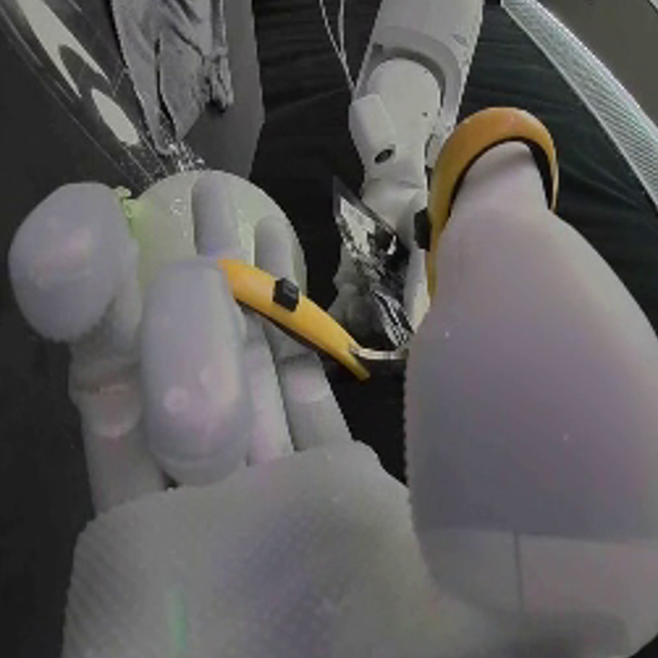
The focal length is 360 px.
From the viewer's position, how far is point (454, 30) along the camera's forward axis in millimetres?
266

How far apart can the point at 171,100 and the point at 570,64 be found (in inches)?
87.87

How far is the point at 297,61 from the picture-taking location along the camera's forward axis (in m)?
1.520

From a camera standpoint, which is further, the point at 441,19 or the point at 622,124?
the point at 622,124

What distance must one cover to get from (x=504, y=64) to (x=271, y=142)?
143.3 cm

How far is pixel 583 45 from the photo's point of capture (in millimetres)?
1383

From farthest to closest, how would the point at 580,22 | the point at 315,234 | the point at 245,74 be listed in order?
the point at 580,22 → the point at 315,234 → the point at 245,74

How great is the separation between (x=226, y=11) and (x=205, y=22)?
0.364 feet

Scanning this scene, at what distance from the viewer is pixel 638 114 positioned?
112.7 centimetres

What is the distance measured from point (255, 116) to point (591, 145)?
1.583 meters

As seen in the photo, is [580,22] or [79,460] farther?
[580,22]

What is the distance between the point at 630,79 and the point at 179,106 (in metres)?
1.950

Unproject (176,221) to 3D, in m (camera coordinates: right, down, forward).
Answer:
(-0.098, -0.053, 0.212)

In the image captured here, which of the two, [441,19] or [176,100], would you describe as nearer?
[441,19]

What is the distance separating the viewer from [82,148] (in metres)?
0.216

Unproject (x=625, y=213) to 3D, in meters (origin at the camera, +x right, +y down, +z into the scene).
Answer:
(1.245, -0.362, 1.122)

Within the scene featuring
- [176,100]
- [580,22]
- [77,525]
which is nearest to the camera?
[77,525]

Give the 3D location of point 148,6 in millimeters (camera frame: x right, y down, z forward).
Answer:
(-185, -244, 263)

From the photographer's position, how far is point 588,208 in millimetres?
1121

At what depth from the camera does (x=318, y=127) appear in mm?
1259

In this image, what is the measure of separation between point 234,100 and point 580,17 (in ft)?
6.848

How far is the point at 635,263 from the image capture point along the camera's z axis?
1.011m

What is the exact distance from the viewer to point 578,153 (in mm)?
1272
